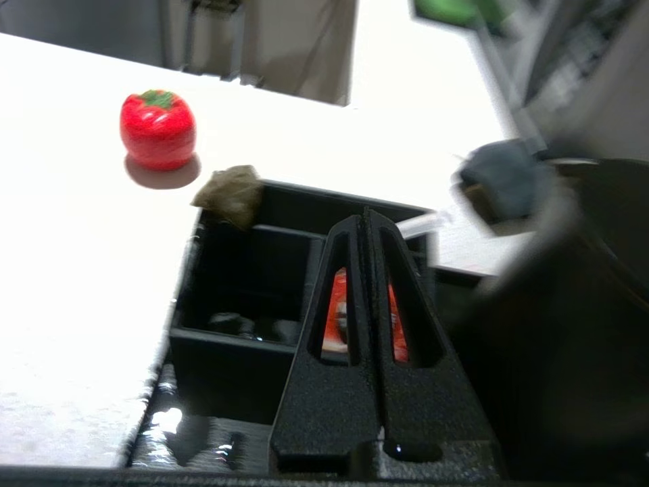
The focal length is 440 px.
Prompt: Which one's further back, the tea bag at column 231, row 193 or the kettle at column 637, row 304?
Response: tea bag

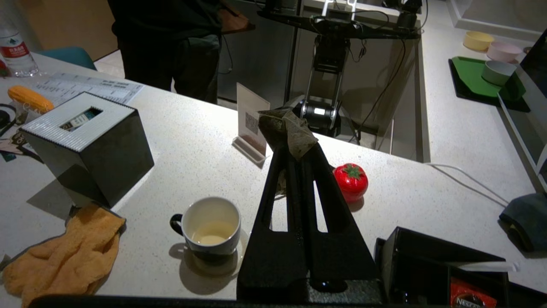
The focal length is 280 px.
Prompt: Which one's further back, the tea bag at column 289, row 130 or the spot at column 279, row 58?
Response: spot at column 279, row 58

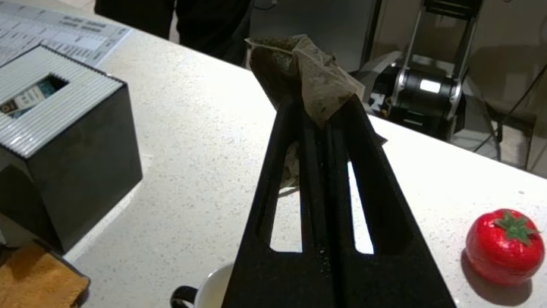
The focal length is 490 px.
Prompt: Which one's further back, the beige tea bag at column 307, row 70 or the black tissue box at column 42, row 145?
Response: black tissue box

